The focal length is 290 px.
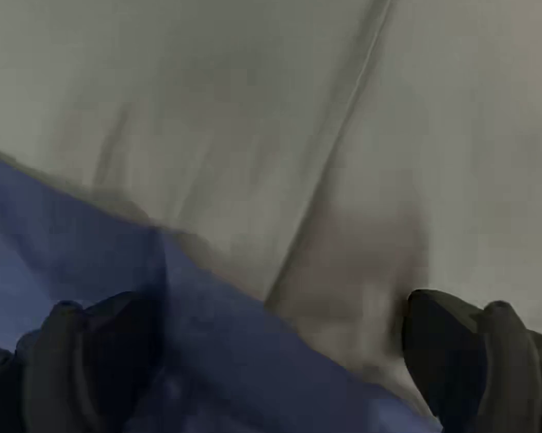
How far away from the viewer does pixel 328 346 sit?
0.279 feet

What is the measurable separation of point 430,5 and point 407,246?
12.9cm

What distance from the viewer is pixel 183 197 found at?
0.09m

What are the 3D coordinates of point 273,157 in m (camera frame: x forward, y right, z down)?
(0.093, 0.001, -0.019)

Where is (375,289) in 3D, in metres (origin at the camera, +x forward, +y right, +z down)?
(0.087, 0.032, 0.024)

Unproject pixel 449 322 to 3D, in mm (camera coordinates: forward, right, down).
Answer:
(72, 50, 32)

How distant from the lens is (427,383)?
74 mm

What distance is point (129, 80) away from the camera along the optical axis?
9.4 cm

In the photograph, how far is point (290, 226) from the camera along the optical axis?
89mm

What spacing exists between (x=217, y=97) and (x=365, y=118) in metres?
0.05

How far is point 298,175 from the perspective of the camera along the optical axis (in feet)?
0.30

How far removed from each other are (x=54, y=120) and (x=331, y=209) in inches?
4.29

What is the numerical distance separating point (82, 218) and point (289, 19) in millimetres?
115

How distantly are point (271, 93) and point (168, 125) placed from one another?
0.124 ft

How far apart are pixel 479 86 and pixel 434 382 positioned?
0.409 ft

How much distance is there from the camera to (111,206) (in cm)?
9.3

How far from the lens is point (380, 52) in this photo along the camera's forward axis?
103 millimetres

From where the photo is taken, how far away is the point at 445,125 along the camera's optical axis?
0.325 feet
